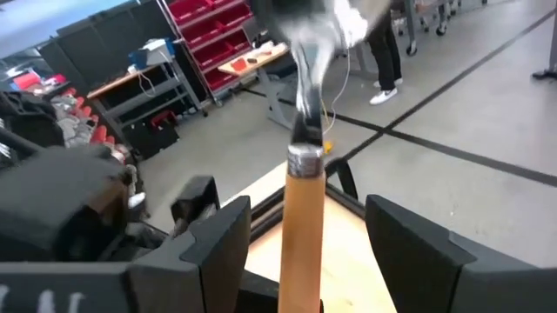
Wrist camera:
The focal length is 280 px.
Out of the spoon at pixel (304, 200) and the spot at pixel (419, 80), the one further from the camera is the spot at pixel (419, 80).
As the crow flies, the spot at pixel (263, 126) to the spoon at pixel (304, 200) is 10 feet.
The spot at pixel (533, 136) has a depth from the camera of 5 feet.
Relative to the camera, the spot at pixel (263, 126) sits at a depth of 10 feet.
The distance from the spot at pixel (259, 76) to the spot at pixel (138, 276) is 9 feet.
